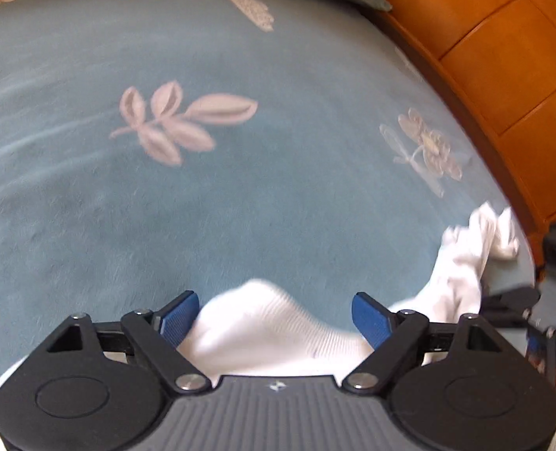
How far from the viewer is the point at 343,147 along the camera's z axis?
278mm

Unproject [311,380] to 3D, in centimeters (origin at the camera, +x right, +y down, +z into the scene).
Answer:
(0.7, 3.4, 5.7)

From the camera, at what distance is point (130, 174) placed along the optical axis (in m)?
0.161

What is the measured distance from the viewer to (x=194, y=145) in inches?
7.62

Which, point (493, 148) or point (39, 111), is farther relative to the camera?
point (493, 148)

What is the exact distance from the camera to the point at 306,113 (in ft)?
0.900

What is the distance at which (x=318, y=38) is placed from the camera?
401 millimetres

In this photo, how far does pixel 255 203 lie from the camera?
0.196 metres

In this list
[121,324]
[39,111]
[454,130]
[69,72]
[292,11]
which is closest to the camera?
[121,324]

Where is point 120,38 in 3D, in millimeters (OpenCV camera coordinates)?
(-149, -177, 205)

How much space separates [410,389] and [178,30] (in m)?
0.340

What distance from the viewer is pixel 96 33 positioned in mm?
195

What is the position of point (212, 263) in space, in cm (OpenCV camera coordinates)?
(-3.8, 2.1, 16.3)

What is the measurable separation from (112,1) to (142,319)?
1.179 ft

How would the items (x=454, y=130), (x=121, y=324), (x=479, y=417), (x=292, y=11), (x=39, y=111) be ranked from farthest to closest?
(x=454, y=130), (x=292, y=11), (x=39, y=111), (x=121, y=324), (x=479, y=417)

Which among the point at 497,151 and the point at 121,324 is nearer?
the point at 121,324

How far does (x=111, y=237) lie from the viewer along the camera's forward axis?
0.140 m

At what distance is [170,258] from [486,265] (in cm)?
40.4

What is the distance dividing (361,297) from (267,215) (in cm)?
9.1

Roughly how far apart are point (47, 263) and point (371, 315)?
158 millimetres

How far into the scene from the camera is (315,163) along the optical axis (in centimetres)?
24.4

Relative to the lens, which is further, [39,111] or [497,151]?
[497,151]

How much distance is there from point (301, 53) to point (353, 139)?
15.3cm
